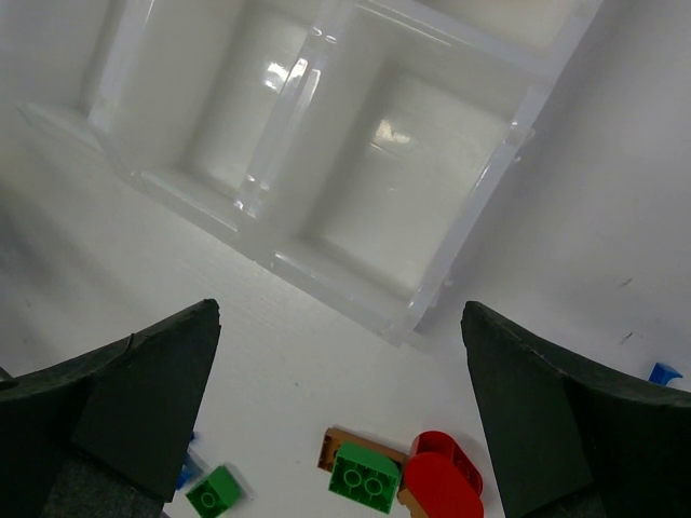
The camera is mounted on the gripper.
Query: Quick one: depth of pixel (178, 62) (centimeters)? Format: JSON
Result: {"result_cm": 29.3}
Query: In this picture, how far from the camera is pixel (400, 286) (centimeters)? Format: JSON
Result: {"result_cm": 31.3}
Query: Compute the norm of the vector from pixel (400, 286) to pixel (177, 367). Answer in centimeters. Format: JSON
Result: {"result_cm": 21.4}
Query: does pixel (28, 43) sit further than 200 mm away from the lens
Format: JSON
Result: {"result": true}
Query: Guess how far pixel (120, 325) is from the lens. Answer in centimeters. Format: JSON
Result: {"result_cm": 38.8}
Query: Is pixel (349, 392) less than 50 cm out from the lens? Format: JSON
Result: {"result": true}
